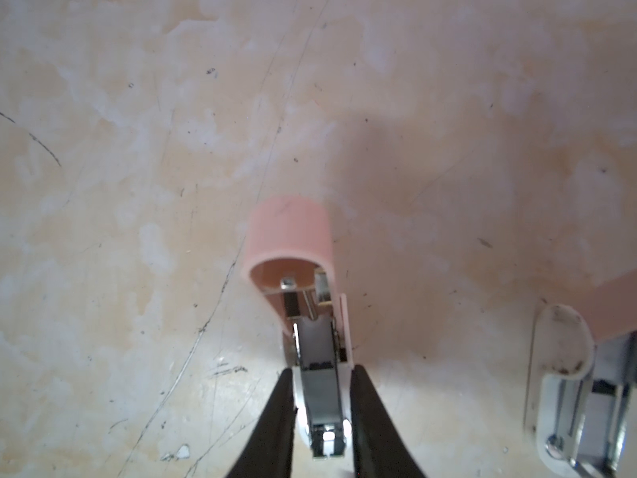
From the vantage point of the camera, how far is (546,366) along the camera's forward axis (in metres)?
0.110

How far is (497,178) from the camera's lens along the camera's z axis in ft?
0.389

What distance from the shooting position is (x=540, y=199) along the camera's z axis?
11.7 cm

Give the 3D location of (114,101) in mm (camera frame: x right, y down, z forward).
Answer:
(-102, -65, 133)

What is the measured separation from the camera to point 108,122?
133 millimetres

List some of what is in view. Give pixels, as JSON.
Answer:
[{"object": "stapler", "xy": [288, 232]}]

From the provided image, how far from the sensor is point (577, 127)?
11.6cm

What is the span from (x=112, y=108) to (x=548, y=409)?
23.5 cm

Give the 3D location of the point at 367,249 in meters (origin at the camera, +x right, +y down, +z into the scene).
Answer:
(0.023, 0.004, 0.124)

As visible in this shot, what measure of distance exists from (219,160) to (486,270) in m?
0.133

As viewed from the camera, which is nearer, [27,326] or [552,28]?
[552,28]

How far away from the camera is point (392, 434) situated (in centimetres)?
6.2

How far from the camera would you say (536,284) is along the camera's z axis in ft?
0.388

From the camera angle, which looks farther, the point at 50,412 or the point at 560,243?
the point at 50,412

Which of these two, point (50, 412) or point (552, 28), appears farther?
point (50, 412)

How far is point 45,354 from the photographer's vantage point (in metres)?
0.138

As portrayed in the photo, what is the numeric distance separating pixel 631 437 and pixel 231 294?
18.7cm

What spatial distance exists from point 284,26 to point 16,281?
0.594ft
